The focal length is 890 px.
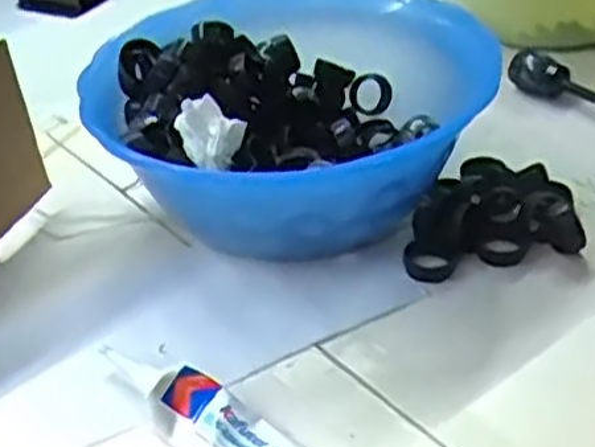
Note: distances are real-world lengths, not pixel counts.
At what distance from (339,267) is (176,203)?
10.2cm

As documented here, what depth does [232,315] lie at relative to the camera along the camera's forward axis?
1.569ft

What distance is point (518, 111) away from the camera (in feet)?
2.100

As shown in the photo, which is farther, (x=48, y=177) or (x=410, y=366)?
(x=48, y=177)

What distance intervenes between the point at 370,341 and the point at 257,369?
0.060m

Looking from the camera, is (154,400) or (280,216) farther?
(280,216)

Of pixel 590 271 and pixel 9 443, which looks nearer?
pixel 9 443

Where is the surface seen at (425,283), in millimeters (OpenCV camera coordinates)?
(71, 34, 499)

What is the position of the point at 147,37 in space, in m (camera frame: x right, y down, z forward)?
(-0.094, -0.116, 0.556)

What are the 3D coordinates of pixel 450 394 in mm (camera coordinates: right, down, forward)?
(74, 83, 433)

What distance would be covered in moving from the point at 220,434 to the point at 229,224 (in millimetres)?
127

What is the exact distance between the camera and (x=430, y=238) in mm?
513

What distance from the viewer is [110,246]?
0.562 meters

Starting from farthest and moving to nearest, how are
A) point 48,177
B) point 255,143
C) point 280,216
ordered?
point 48,177 > point 255,143 > point 280,216

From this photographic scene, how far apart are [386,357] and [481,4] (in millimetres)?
391

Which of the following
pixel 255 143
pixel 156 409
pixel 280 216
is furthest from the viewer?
pixel 255 143

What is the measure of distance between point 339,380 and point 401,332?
42 millimetres

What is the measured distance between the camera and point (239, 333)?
1.533 ft

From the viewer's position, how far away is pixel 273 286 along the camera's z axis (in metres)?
0.498

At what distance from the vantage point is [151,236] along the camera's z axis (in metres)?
0.564

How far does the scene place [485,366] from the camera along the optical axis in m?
0.447

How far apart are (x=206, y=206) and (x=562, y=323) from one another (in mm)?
196

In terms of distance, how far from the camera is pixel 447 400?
0.430 metres
